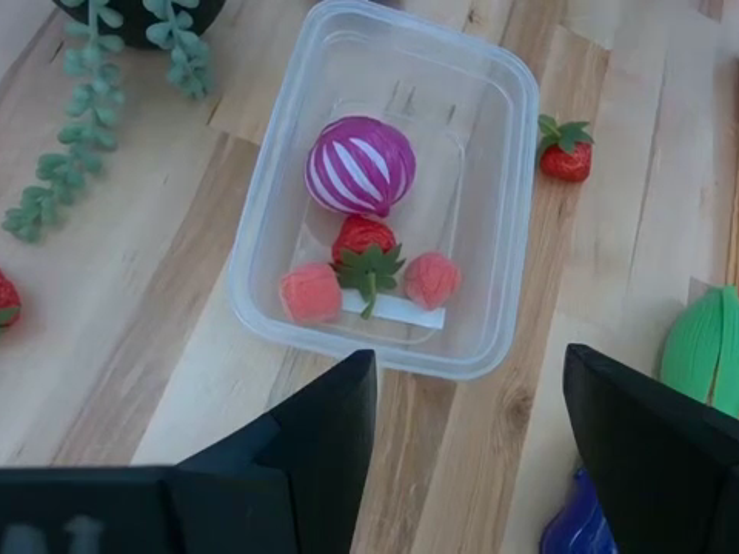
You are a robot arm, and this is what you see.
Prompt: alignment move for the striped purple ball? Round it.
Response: 4 centimeters left, 3 centimeters up.

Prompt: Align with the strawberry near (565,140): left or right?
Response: Right.

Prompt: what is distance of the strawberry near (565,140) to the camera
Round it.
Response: Around 29 centimeters.

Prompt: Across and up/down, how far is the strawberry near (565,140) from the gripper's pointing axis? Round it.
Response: 7 centimeters right, 3 centimeters up.

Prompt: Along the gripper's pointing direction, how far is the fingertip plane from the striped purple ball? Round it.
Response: Around 13 centimeters.

